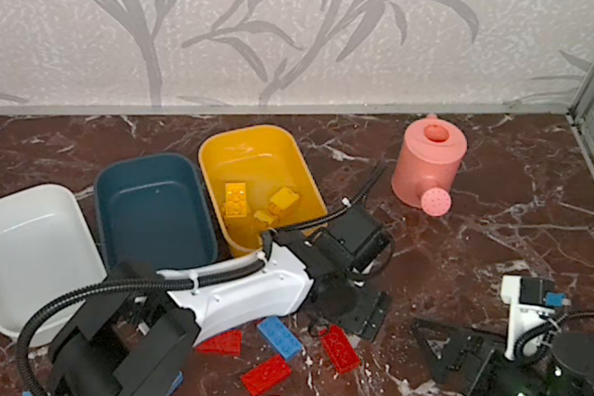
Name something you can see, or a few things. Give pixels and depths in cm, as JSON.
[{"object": "pink toy watering can", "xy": [432, 146], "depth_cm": 102.2}, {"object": "red lego brick", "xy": [275, 371], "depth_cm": 89.6}]
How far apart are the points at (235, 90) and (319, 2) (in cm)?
23.6
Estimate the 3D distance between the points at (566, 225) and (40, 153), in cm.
89.5
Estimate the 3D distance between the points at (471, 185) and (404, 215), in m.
0.138
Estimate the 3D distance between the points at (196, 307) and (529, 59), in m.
0.907
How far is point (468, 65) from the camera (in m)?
1.210
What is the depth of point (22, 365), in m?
0.523
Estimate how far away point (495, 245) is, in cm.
105.0
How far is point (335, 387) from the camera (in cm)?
90.2
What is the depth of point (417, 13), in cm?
112.1
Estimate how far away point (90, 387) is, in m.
0.541
